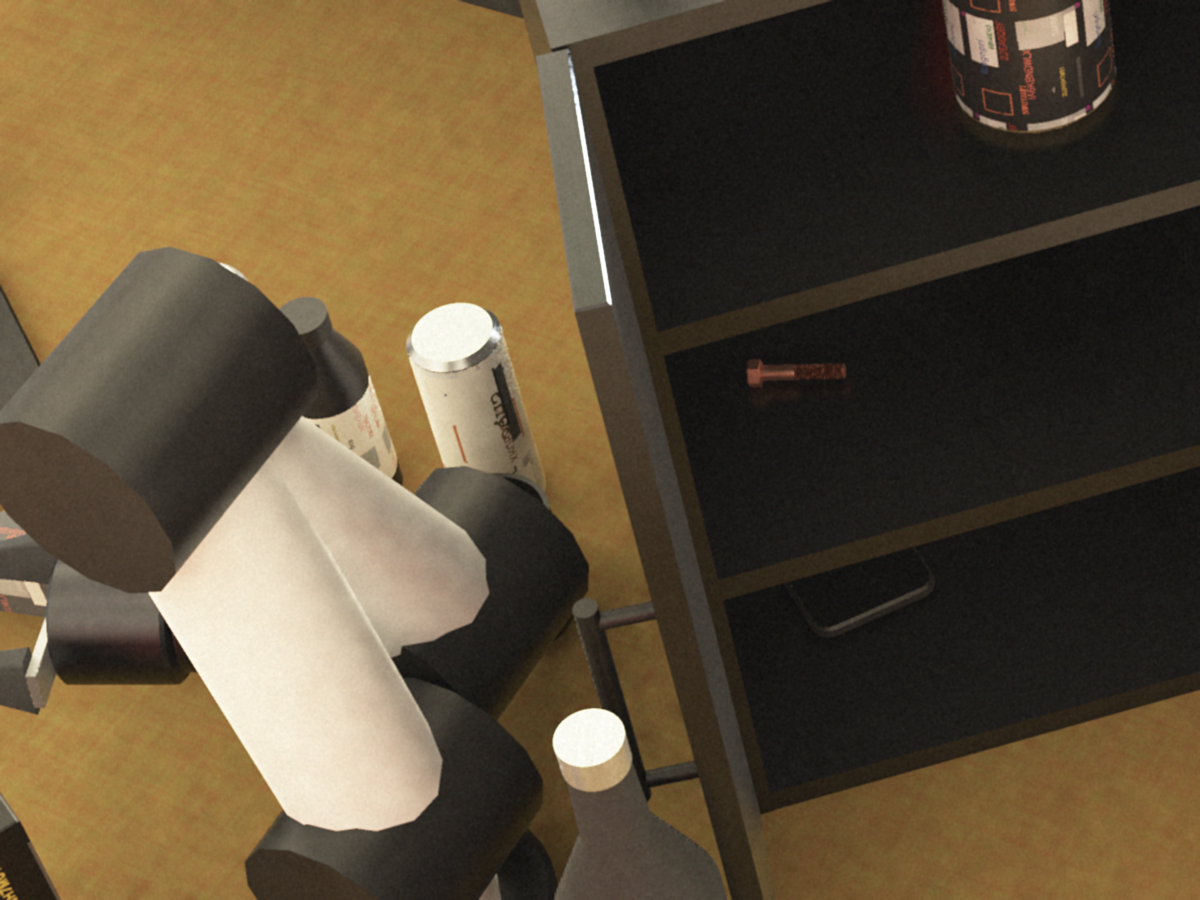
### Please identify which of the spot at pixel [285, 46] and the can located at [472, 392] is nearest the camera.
The can located at [472, 392] is closer to the camera.

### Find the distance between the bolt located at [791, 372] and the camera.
Maybe 5.3 ft.

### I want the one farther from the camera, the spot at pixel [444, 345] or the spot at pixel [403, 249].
That would be the spot at pixel [403, 249].

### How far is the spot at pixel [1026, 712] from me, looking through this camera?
5.5 ft or so.

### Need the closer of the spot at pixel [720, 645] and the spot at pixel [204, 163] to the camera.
The spot at pixel [720, 645] is closer.

